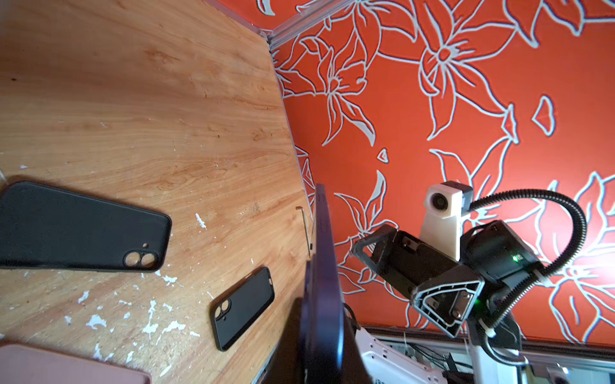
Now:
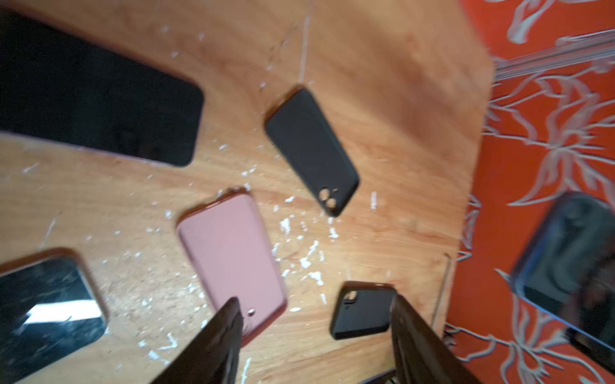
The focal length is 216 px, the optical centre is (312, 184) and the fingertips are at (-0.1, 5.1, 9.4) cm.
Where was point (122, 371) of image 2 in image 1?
out of view
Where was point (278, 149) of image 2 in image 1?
[22, 267]
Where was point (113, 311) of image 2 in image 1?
out of view
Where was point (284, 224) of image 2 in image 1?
[95, 321]
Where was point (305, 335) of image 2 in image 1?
[193, 375]
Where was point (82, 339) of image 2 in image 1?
out of view
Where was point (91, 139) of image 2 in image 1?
out of view
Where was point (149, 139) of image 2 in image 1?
out of view
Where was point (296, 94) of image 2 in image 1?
[3, 194]
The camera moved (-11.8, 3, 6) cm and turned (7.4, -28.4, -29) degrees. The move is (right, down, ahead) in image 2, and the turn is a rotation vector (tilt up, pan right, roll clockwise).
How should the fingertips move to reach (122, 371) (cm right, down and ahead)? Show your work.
Same point in image 1: out of view, so can't triangulate
Depth ≈ 18.6 cm
Right of the camera ≈ -16.4 cm
Down from the camera ≈ 15.1 cm
Offset = (right, down, depth) - fingertips = (-16.4, 15.1, 18.6) - (-0.1, 5.1, 9.4) = (-16.3, 10.0, 9.2) cm
Between the fingers? no
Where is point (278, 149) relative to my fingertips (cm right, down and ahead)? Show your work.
Same point in image 1: (22, 267)
Lens distortion: small
Without the rotation = (22, 267) rotated by (-7.4, 28.4, 29) degrees = (201, 183)
Disparity in x = 201 - 278 = -77 px
Pixels from centre = 201 - 312 = -111 px
Depth = (focal length * move right - pixels from centre * move ahead) / disparity = (216 * (-11.8) - (-111) * 6) / (-77) = (-2548.8 - (-666)) / (-77) = -1882.8 / (-77) = 24.5 cm
Right of the camera ≈ -3.8 cm
Down from the camera ≈ -3.7 cm
Offset = (right, down, depth) - fingertips = (-3.8, -3.7, 24.5) - (-0.1, 5.1, 9.4) = (-3.7, -8.8, 15.1) cm
Between the fingers? no
